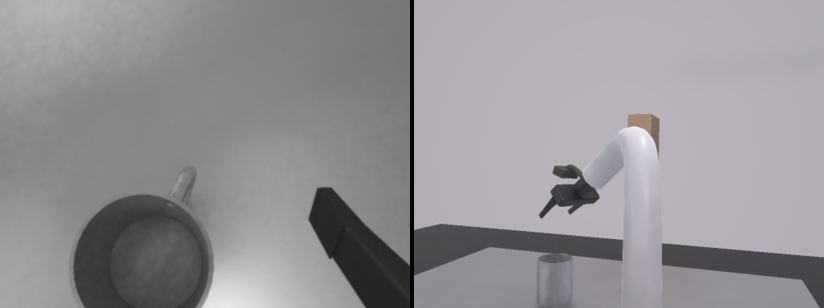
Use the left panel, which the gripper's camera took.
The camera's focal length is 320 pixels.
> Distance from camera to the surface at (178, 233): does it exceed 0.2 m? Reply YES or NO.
YES.
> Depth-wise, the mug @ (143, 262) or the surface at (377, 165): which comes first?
The mug @ (143, 262).
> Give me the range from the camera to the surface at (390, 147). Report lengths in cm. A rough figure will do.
About 35 cm.
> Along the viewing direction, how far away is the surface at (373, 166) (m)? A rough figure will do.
About 0.34 m.
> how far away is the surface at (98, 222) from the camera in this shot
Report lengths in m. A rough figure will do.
About 0.22 m.
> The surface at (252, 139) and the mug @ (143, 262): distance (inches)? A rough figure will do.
About 7 in.
